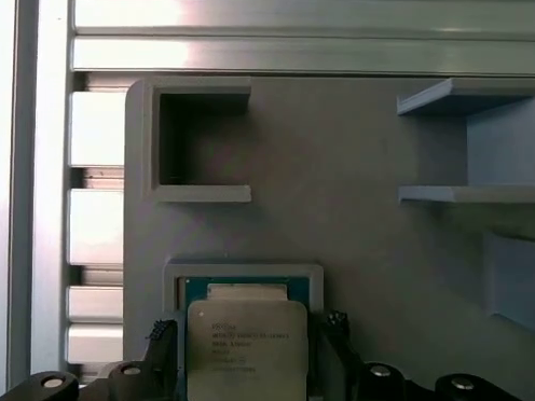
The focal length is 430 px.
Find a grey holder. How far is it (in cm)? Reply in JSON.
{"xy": [487, 129], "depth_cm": 15.4}
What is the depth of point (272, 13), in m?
0.177
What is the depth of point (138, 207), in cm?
16.8
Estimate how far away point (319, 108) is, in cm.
16.9
